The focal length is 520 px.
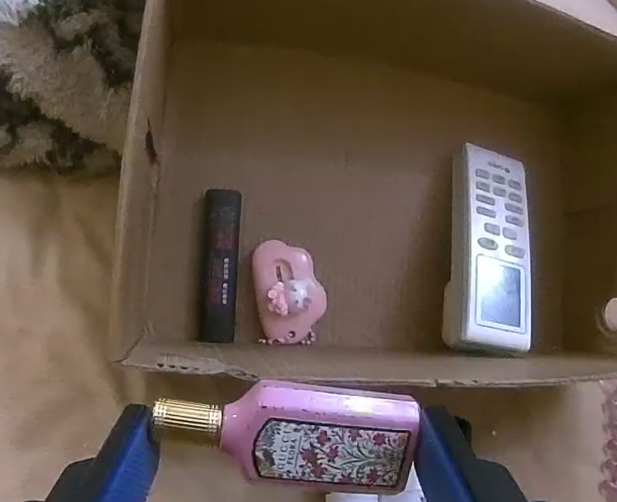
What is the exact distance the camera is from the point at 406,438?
0.10 m

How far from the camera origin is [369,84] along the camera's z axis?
0.30 meters

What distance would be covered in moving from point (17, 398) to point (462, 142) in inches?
11.44

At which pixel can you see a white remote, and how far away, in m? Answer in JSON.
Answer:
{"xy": [493, 249], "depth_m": 0.269}

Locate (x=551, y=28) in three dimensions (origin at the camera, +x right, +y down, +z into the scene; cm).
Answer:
(12.8, -11.8, 23.2)

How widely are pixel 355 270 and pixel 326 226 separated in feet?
0.10

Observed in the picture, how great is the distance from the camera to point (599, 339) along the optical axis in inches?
11.16

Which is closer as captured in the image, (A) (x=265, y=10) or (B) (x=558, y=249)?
(A) (x=265, y=10)

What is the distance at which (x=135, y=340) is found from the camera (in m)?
0.20

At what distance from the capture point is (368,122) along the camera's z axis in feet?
0.97

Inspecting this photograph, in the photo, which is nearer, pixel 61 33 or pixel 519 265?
pixel 61 33

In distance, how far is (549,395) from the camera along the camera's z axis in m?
0.28

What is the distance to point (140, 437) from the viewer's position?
0.317 feet

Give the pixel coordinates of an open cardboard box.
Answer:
(376, 366)

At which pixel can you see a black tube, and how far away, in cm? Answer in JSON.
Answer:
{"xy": [221, 263], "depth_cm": 25.7}

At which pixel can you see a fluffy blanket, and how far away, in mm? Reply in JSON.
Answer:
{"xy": [0, 44], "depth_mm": 224}

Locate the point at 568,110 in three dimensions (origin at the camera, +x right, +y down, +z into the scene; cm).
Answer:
(18.4, -10.1, 32.2)

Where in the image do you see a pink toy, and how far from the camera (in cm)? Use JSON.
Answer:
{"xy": [288, 293], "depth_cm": 25.4}

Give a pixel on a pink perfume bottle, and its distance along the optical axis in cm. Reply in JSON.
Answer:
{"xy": [326, 439], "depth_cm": 10.4}

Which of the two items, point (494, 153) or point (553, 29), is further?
point (494, 153)

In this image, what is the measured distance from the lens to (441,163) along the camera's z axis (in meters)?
0.30

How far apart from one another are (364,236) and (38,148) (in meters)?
0.19

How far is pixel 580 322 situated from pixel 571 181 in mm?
95
